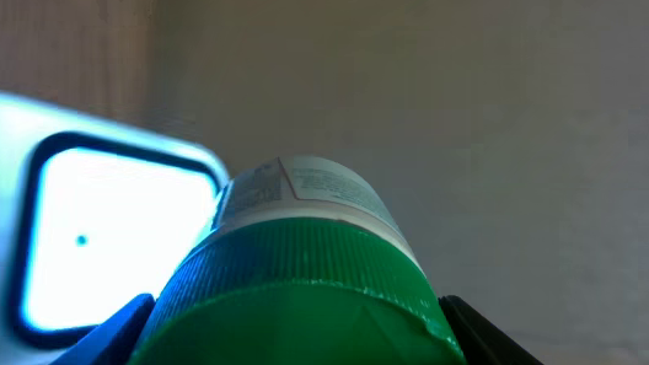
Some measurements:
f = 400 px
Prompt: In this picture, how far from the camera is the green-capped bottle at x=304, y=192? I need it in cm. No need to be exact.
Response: roughly 10 centimetres

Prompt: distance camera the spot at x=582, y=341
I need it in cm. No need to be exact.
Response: roughly 19 centimetres

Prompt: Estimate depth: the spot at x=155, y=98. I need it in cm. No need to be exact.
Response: roughly 28 centimetres

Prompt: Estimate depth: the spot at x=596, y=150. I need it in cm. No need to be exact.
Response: roughly 20 centimetres

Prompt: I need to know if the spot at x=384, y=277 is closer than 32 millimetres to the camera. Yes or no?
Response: no

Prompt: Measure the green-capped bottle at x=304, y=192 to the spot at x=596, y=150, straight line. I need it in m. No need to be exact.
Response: roughly 0.17 metres

